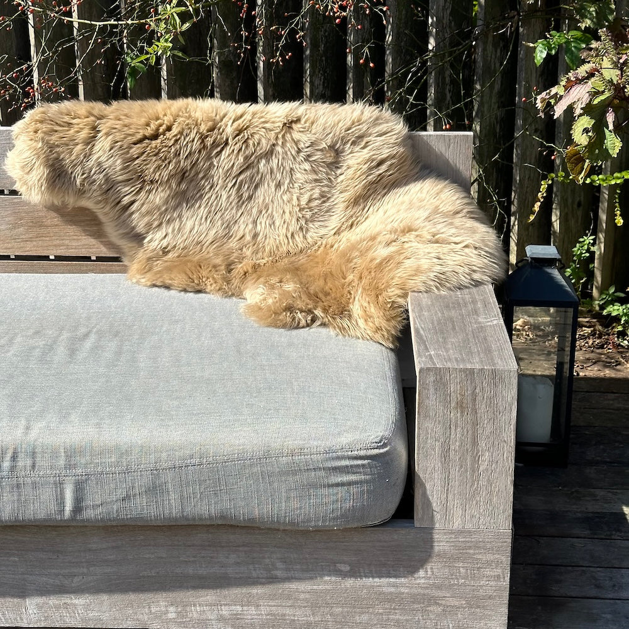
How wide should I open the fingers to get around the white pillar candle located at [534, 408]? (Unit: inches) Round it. Close to 3 inches.
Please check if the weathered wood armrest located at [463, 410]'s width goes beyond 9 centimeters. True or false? True.
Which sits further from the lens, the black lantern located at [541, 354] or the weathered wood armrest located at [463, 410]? The black lantern is the more distant one.
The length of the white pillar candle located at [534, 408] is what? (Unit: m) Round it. I'd say 0.14 meters.
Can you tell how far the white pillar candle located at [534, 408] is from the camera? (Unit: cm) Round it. Close to 229 centimeters.
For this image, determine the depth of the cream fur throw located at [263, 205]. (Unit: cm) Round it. About 225 centimeters.
